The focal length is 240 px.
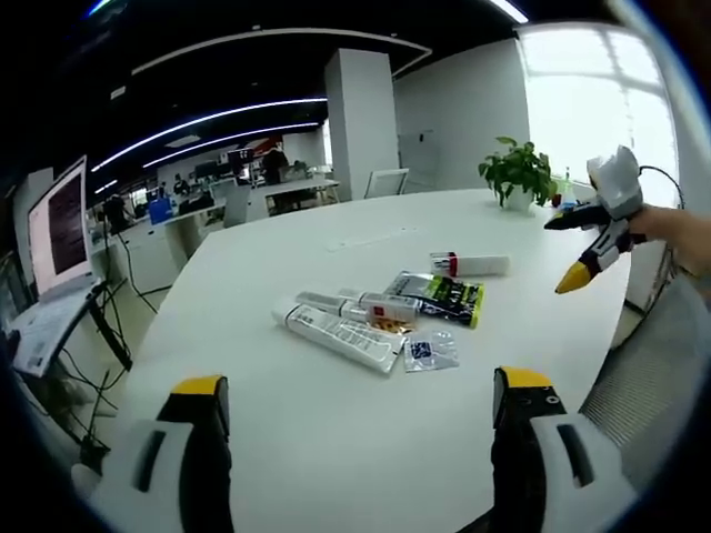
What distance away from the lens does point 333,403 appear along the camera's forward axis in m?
0.212

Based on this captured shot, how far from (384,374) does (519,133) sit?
9.059 feet

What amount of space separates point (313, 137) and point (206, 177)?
291.3cm

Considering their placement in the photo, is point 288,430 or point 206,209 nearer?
point 288,430

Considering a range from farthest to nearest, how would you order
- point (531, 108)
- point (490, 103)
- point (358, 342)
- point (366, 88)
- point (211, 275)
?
point (366, 88)
point (490, 103)
point (531, 108)
point (211, 275)
point (358, 342)

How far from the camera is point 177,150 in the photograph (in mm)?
4063

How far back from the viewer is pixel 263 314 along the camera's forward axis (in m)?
0.359

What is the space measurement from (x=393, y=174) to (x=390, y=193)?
15.1 centimetres

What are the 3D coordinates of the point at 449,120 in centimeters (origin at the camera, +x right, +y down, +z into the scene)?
(118.6, -196.1, 256.8)

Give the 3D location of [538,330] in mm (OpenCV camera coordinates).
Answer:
(255, 92, 260)

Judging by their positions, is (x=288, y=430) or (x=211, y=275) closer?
(x=288, y=430)

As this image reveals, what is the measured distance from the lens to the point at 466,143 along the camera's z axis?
2.496m

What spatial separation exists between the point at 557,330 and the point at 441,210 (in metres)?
0.729

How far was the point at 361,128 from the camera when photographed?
2555 mm

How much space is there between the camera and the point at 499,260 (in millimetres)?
394

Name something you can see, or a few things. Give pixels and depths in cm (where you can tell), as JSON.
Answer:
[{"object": "orange label", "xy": [376, 309], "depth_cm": 32.2}, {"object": "potted plant", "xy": [514, 172], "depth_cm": 76.8}, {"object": "long white tube", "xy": [333, 337], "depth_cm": 27.6}, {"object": "small clear sachet", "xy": [428, 352]}, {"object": "red band", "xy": [453, 264]}, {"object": "stand", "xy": [109, 322]}]

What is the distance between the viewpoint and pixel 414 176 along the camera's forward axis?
3.545 m

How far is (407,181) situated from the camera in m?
3.747
